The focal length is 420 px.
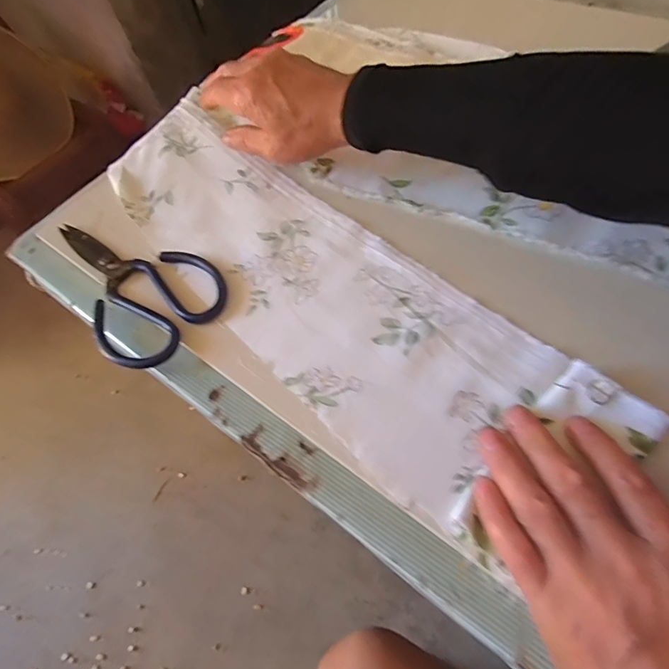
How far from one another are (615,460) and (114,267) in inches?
15.37

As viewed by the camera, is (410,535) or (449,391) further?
(449,391)

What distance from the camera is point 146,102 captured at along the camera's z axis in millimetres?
1576

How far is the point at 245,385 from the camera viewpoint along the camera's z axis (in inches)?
12.04

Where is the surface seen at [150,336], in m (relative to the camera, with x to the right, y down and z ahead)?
(-0.150, 0.002, 0.345)

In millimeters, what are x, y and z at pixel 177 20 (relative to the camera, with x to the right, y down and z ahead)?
(-537, -1071, 1463)

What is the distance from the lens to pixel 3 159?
105.5 centimetres

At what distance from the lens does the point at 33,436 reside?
3.329ft

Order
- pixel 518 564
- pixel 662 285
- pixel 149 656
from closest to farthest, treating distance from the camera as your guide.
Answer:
pixel 518 564 → pixel 662 285 → pixel 149 656

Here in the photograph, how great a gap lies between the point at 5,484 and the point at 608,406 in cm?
119.9

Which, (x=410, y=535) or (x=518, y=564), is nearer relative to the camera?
(x=518, y=564)

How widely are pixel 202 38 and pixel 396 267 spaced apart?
168.3 cm

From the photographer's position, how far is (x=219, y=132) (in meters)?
0.456

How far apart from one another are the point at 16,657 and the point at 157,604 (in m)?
0.267

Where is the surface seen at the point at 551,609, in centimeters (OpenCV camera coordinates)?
(10.3, 13.0, 20.1)

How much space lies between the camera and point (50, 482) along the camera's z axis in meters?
0.958

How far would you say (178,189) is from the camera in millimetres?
422

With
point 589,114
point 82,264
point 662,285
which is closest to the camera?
point 589,114

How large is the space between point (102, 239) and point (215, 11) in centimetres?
164.6

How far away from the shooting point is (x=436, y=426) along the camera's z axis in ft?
0.896

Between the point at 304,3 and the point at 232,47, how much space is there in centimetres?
38.9

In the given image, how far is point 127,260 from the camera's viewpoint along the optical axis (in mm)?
375

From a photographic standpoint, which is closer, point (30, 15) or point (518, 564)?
point (518, 564)
